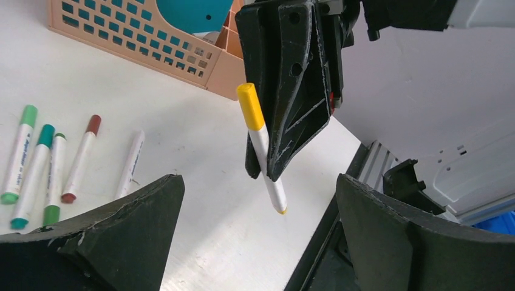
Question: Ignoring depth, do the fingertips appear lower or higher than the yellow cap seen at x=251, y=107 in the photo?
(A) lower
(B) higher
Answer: A

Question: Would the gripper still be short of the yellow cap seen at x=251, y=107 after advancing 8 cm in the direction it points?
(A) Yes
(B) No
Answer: B

